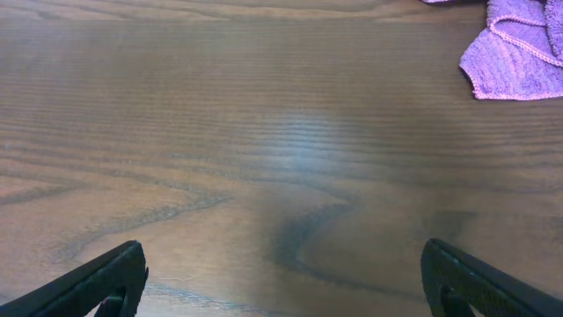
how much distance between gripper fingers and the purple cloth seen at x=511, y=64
0.249m.
